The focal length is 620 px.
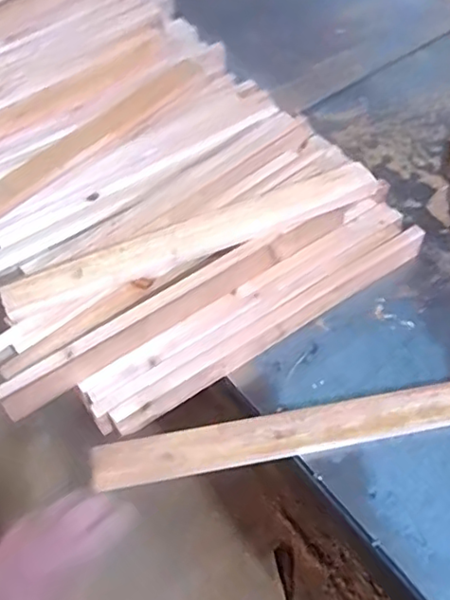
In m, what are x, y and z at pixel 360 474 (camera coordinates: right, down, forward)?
(0.158, 0.204, 0.706)

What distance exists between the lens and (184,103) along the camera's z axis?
42.06 inches

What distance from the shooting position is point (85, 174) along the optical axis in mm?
971

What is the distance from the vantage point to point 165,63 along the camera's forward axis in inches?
44.20

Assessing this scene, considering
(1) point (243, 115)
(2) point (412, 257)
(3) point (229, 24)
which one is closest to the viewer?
(2) point (412, 257)

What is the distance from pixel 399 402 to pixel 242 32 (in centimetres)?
87.1

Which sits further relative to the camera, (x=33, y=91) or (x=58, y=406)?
(x=58, y=406)

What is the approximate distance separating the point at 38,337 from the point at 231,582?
89.2 centimetres

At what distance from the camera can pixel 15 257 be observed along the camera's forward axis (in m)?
0.86

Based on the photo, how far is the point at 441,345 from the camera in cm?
79.9

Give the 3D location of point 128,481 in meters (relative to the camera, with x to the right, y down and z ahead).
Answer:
(-0.110, 0.205, 0.685)

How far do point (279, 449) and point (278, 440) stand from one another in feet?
0.04

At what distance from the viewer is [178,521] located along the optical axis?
1.39 metres

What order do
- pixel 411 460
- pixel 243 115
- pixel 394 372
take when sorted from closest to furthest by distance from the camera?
1. pixel 411 460
2. pixel 394 372
3. pixel 243 115

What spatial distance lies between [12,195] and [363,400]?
58.8 cm

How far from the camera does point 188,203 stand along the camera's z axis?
2.744ft

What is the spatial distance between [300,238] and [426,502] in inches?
14.49

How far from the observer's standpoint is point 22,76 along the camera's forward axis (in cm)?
106.1

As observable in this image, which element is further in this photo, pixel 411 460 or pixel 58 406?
pixel 58 406

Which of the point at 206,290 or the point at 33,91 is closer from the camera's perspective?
the point at 206,290

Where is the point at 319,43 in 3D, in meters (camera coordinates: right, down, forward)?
(0.187, -0.505, 1.257)

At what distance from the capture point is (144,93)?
42.67 inches

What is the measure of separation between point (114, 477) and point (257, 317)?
0.26 m
